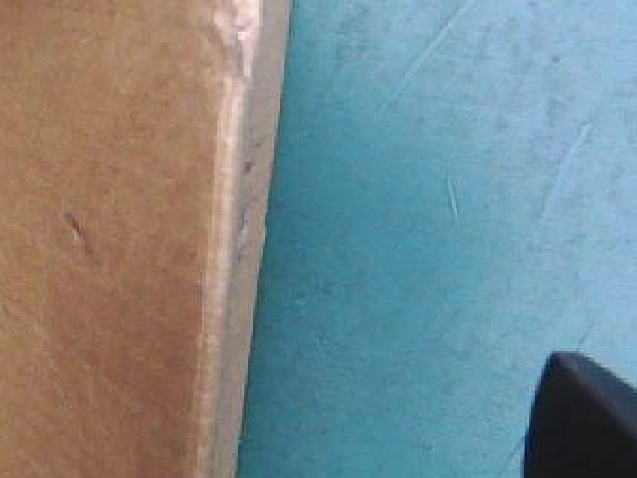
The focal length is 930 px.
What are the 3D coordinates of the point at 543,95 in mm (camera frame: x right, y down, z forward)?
(55, -36, 240)

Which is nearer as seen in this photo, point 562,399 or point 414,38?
point 562,399

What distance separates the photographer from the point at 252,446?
25.9cm

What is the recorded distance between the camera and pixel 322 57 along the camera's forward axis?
0.24 m

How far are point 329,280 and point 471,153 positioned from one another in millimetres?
49

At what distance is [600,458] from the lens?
109 millimetres

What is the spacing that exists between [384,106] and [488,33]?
0.102 feet

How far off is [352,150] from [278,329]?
5.2 cm

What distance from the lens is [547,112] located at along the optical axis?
0.789 feet

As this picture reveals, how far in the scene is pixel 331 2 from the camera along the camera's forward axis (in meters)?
0.24

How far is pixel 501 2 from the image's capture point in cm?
23.6

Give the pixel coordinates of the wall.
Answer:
(104, 271)

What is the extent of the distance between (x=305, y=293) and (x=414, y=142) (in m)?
0.05

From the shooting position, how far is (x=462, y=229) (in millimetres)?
247

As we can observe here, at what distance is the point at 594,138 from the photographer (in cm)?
24.1

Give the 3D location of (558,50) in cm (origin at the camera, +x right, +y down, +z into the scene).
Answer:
(5.9, -4.7, 23.7)
